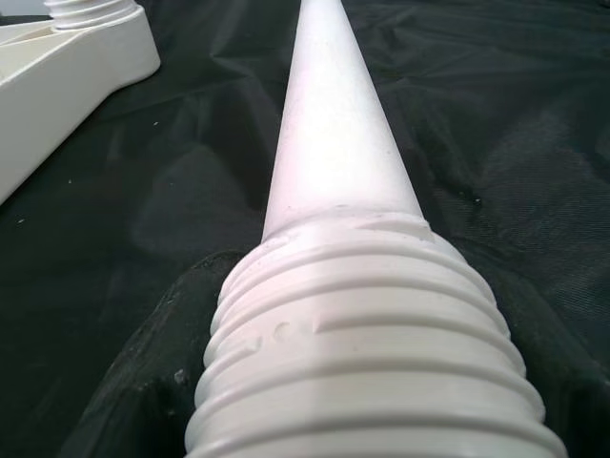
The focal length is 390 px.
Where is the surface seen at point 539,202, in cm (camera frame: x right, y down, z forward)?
(8.1, -0.7, 13.2)

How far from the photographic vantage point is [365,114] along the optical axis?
4.39 inches

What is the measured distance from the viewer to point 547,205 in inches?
5.14

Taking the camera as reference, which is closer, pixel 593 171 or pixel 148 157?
pixel 593 171

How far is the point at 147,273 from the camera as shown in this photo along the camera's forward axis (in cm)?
13.2

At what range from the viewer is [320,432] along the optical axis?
0.167ft

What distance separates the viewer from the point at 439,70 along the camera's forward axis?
0.726 ft

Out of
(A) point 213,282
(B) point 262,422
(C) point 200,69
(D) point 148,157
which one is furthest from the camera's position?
(C) point 200,69

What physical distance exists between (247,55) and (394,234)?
0.794ft

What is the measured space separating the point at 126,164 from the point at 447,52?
0.651 ft

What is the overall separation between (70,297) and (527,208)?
0.520 feet

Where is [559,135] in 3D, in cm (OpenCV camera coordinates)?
(10.5, -3.7, 15.8)

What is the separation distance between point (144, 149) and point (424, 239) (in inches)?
6.83

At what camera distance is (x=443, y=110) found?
0.607 feet

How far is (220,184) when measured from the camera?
16.2 centimetres

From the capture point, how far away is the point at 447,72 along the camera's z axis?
217 mm

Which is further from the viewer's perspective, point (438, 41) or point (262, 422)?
point (438, 41)

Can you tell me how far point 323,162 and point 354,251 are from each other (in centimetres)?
3.6

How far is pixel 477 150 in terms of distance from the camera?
0.520 feet

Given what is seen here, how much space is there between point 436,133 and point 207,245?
4.39 inches

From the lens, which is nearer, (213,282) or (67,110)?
(213,282)

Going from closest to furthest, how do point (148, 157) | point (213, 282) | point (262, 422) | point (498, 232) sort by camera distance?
point (262, 422) < point (213, 282) < point (498, 232) < point (148, 157)

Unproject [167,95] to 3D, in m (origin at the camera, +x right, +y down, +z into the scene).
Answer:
(-0.088, -0.081, 0.244)
